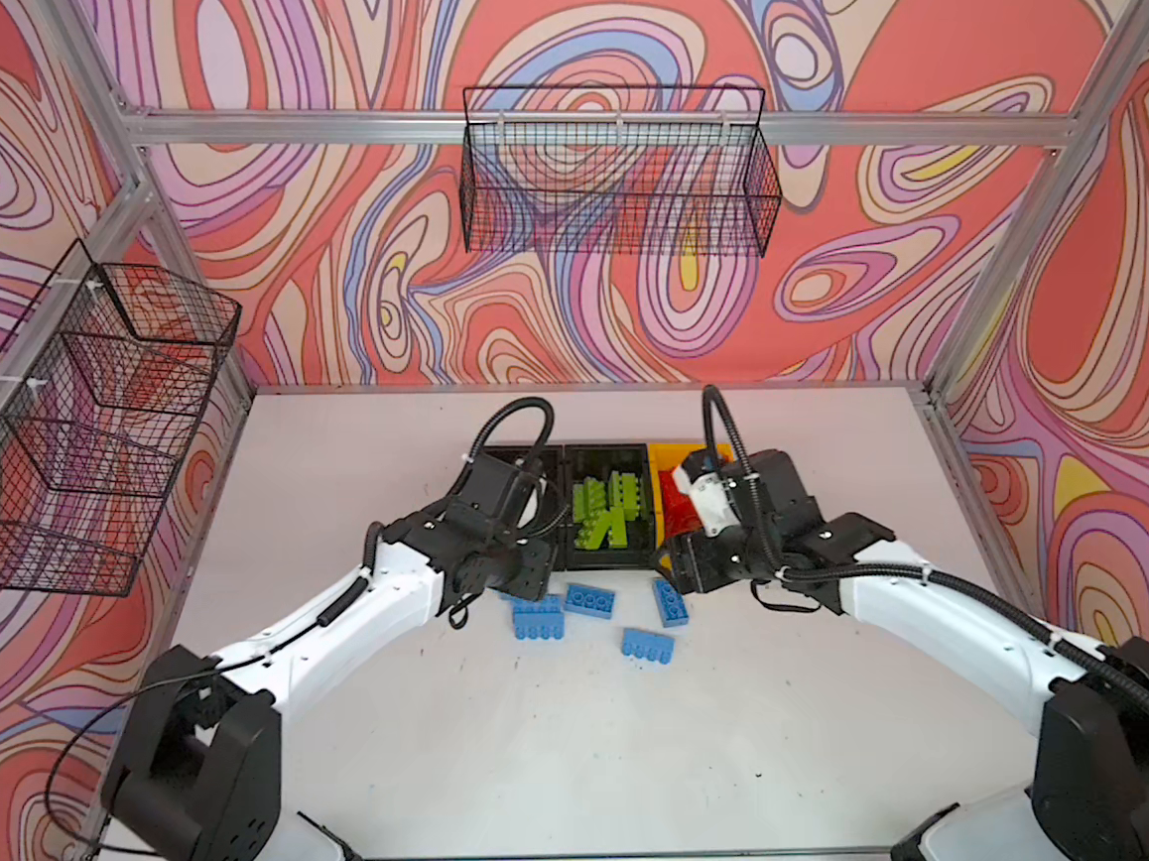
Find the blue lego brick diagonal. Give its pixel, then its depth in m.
(640, 642), 0.920 m
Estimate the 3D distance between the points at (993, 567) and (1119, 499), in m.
0.214
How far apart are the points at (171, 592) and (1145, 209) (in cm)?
134.0
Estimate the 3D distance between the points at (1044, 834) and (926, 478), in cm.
74.6
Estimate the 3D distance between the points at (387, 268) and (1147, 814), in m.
1.045
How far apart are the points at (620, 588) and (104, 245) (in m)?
0.770
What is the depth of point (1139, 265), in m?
0.849
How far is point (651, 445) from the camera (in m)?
1.054
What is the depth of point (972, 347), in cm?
120.0
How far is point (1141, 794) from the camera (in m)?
0.436
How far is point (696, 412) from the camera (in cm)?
74.3
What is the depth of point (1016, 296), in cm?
109.1
